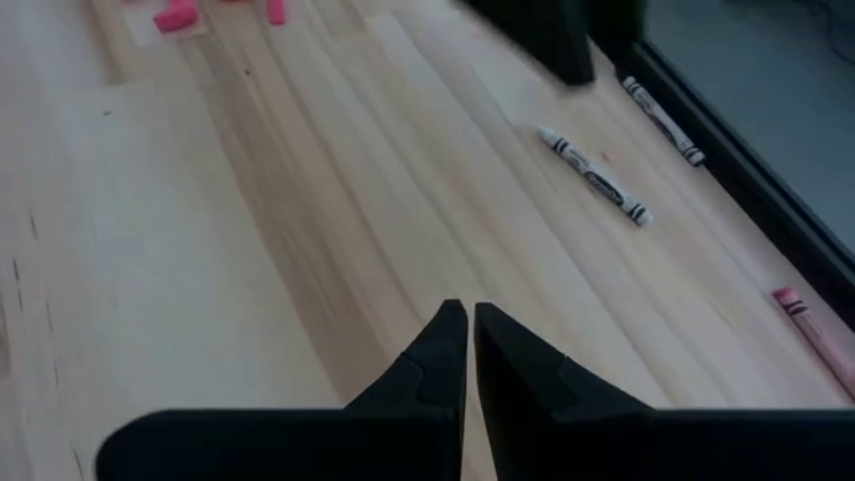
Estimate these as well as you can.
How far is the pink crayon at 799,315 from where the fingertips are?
~0.245 m.
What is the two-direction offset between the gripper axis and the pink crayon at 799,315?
Right: 0.200 m, down: 0.070 m.
